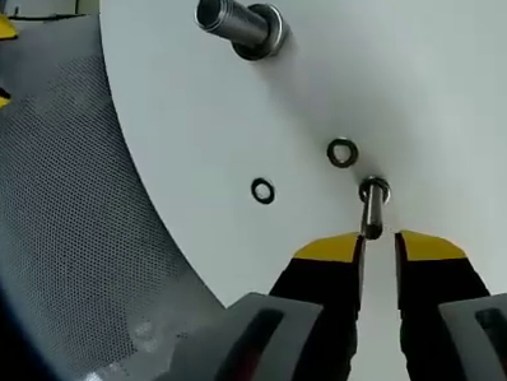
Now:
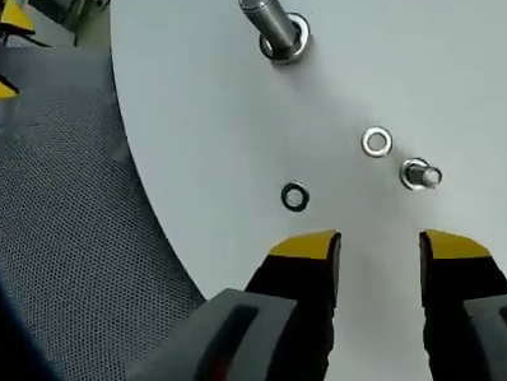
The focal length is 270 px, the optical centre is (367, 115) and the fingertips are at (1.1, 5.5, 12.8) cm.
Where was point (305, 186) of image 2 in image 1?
[272, 182]
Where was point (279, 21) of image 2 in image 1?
[245, 24]
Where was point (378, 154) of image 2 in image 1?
[343, 164]
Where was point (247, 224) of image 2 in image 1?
[222, 211]
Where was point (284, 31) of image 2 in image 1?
[252, 33]
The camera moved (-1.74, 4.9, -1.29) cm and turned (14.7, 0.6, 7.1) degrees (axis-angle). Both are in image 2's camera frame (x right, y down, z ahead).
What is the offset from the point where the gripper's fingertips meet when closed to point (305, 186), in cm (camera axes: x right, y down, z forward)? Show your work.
In image 1: (272, 182)
Lens distortion: small
With the camera's turn undone = (272, 182) rotated by (-14.7, -0.6, -7.1) degrees = (273, 276)
Disparity in y = 276 - 186 = 90 px
Pixels from centre = 276 - 115 = 161 px
Depth = (focal length * move down - pixels from centre * move ahead) / disparity = (270 * 4.9 - 161 * (-1.29)) / 90 = (1323 - (-207.69)) / 90 = 1530.69 / 90 = 17.0 cm
Right of the camera ≈ -4.1 cm
Down from the camera ≈ 4.7 cm
Offset = (right, down, depth) - fingertips = (-4.1, 4.7, 17.0) - (1.1, 5.5, 12.8) = (-5.2, -0.8, 4.2) cm
Between the fingers? no
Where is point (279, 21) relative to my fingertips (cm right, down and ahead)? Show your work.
In image 1: (245, 24)
Lens distortion: significant, but it mostly cancels in the depth
With the camera's turn undone = (245, 24) rotated by (-14.7, -0.6, -7.1) degrees = (241, 111)
Disparity in y = 111 - 21 = 90 px
Pixels from centre = 111 - 115 = -4 px
Depth = (focal length * move down - pixels from centre * move ahead) / disparity = (270 * 4.9 - (-4) * (-1.29)) / 90 = (1323 - 5.16) / 90 = 1317.84 / 90 = 14.6 cm
Right of the camera ≈ -5.2 cm
Down from the camera ≈ -5.5 cm
Offset = (right, down, depth) - fingertips = (-5.2, -5.5, 14.6) - (1.1, 5.5, 12.8) = (-6.3, -11.0, 1.8) cm
Between the fingers? no
